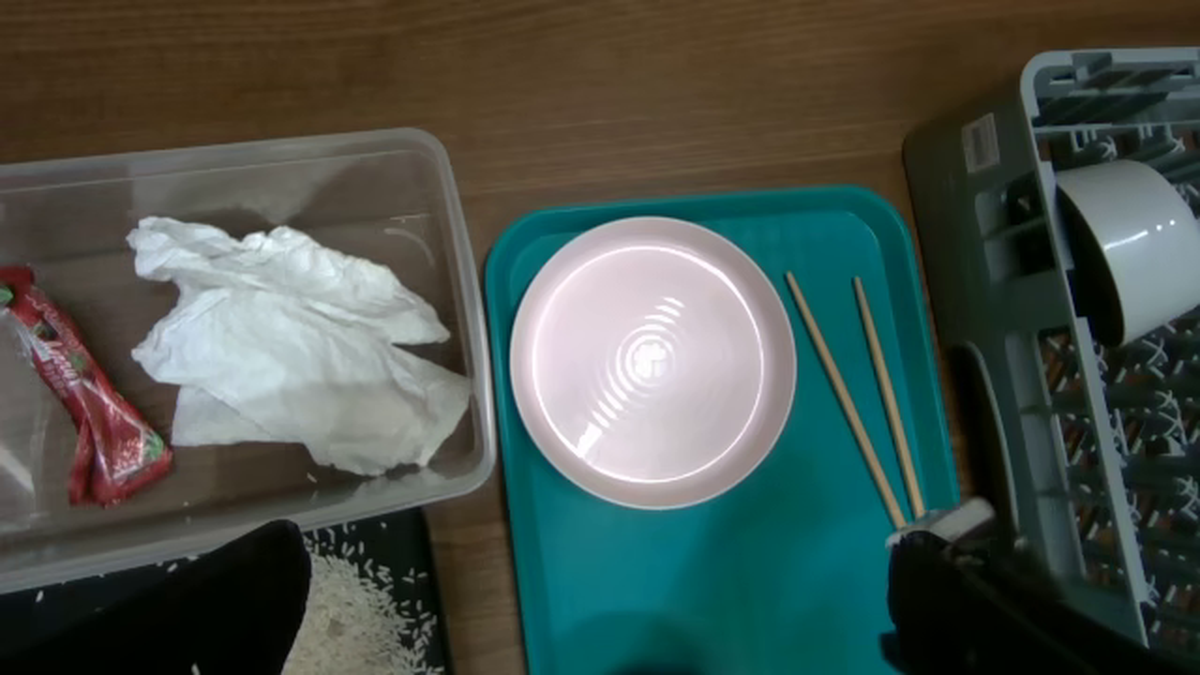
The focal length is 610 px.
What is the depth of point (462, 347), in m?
0.39
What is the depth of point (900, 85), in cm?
48.0
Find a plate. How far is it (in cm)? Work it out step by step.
Location: (651, 357)
Edge pixels: (653, 218), (653, 507)
Span in the image = 507 - 218 = 289 px
Actual span: about 18.4 cm
Depth = focal length * actual span / span in the image = 610 * 18.4 / 289 = 38.8 cm
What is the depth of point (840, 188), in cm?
43.9
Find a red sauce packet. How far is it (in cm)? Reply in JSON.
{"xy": [122, 452], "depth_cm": 33.3}
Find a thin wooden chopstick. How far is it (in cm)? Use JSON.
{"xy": [807, 315], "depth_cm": 42.8}
